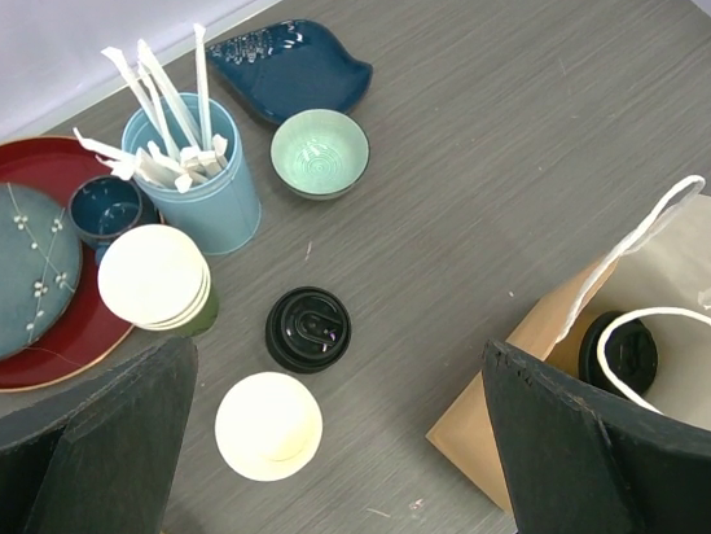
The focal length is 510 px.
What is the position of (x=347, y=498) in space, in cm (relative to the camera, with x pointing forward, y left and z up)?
(51.0, 0.8, -23.6)

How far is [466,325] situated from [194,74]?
1.562 feet

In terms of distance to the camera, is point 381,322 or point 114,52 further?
point 381,322

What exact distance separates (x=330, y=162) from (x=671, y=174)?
435 mm

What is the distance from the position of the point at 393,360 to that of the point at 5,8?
0.560m

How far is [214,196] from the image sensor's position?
471 millimetres

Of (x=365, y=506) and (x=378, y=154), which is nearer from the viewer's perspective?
(x=365, y=506)

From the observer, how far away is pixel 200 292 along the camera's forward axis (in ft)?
1.444

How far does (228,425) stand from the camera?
41.8cm

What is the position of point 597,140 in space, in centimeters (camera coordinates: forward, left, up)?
(66.5, -31.4, 16.4)

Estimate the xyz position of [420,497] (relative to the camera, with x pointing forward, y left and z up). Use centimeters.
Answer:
(51.3, -6.6, -23.6)

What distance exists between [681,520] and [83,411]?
9.3 centimetres

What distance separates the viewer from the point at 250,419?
0.421 meters

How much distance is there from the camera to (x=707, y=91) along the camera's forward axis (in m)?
0.698

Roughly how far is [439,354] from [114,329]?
0.359m

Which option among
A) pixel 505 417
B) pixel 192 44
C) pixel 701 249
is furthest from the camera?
pixel 192 44

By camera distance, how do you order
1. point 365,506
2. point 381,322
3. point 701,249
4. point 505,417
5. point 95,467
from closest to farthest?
point 95,467
point 505,417
point 701,249
point 365,506
point 381,322

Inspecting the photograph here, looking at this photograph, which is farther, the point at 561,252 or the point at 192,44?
the point at 192,44

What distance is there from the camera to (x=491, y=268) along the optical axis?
0.599 meters

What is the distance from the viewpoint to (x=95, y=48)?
641 mm

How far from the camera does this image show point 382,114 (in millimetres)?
664

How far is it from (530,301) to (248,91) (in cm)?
42.6

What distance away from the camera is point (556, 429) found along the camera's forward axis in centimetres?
9.8
